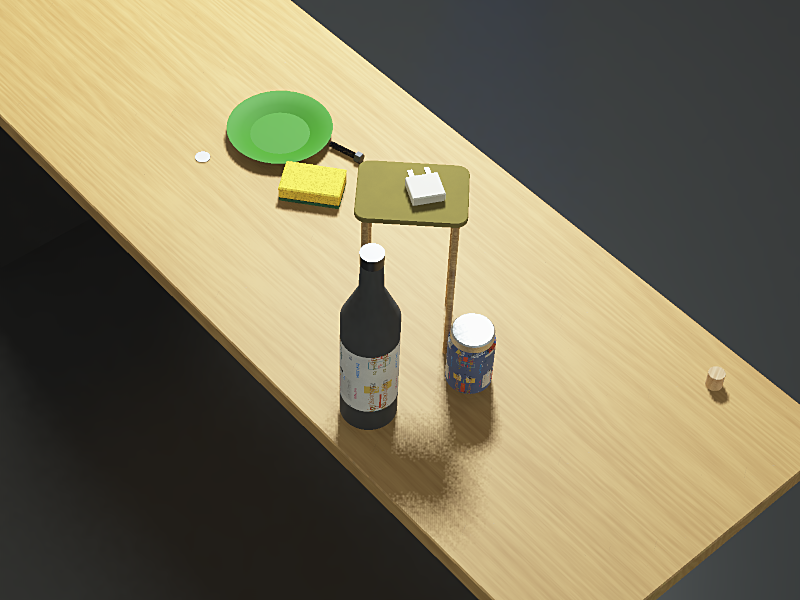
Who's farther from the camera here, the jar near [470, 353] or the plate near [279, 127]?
plate
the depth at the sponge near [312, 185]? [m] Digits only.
2.36
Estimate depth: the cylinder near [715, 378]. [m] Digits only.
2.15
